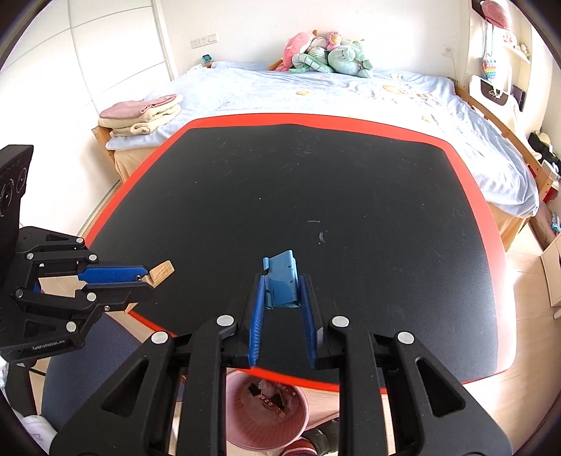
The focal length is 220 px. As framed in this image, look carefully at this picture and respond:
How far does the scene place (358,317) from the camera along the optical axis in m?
0.19

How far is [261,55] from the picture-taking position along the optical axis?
1233 millimetres

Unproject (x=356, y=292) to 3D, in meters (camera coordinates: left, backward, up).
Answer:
(-0.078, -0.205, -0.066)

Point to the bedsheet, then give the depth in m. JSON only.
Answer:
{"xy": [315, 91], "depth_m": 0.787}

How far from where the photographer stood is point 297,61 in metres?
1.03

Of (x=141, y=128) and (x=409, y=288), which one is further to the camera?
(x=141, y=128)

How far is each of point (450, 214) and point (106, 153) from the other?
4.252ft

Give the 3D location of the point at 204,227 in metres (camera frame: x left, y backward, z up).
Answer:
(0.102, -0.281, 0.001)

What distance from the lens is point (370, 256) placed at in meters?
0.23

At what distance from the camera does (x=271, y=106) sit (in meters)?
0.70

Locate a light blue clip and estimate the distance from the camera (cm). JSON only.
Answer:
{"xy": [281, 276], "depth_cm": 12.0}

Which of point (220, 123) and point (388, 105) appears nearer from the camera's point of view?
point (220, 123)

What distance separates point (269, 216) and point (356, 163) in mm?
179

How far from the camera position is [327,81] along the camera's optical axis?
89.3cm

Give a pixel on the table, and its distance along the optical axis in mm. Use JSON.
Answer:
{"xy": [350, 182], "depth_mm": 307}

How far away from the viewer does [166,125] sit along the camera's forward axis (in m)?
0.66

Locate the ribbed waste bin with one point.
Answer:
[245, 421]

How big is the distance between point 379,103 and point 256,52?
113.1 centimetres

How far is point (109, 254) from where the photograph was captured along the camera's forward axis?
10.53 inches

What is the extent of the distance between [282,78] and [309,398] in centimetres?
140.4

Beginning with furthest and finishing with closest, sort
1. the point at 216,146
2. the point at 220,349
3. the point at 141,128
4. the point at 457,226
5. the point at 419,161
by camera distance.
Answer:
the point at 141,128 → the point at 216,146 → the point at 419,161 → the point at 457,226 → the point at 220,349
